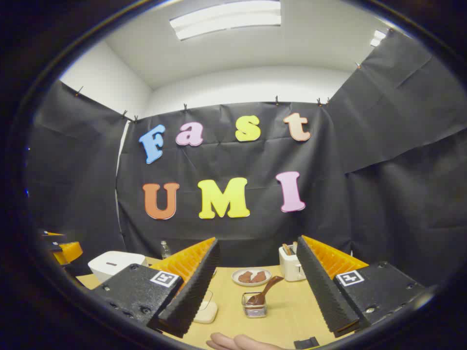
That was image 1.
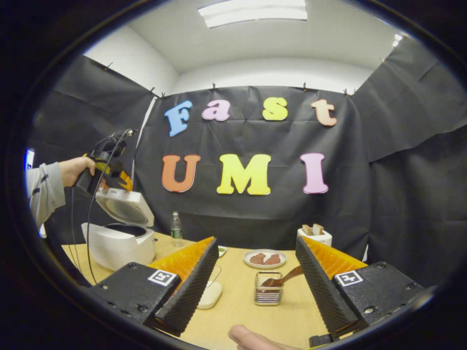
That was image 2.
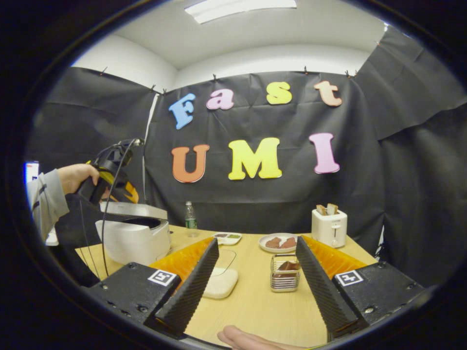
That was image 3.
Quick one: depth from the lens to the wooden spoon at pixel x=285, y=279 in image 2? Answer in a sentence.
It's roughly 28.3 centimetres from the lens.
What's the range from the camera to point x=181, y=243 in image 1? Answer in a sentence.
It's 99.2 centimetres away.
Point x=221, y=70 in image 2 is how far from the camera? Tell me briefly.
Approximately 198.3 centimetres.
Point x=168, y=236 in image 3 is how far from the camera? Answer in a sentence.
It's roughly 57.7 centimetres from the lens.
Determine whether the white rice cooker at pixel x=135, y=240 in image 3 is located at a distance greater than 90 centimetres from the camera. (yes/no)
no
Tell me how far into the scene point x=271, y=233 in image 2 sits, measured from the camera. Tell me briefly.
Around 90.6 centimetres.
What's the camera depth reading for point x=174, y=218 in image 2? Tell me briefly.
79.0 centimetres or so.
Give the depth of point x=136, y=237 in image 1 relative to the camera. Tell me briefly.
101.6 centimetres, roughly.
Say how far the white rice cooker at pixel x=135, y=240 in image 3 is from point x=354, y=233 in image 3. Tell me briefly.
Around 116.7 centimetres.
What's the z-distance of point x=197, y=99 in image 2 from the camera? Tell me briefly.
129.8 centimetres from the camera.
